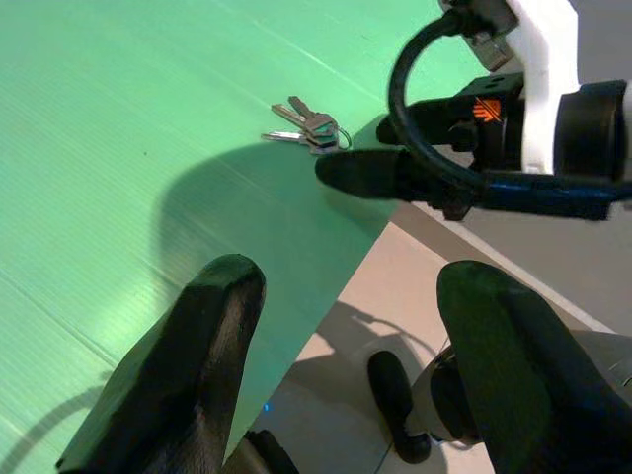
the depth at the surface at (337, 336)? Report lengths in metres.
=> around 0.803 m
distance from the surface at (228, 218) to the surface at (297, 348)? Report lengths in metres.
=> around 0.083 m
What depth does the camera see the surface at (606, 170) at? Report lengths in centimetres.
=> around 14.8 cm
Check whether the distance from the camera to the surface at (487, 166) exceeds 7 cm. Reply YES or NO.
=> YES
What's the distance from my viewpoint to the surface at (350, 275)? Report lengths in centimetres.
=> around 23.1 cm
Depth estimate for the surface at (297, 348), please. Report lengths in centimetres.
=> around 20.9 cm
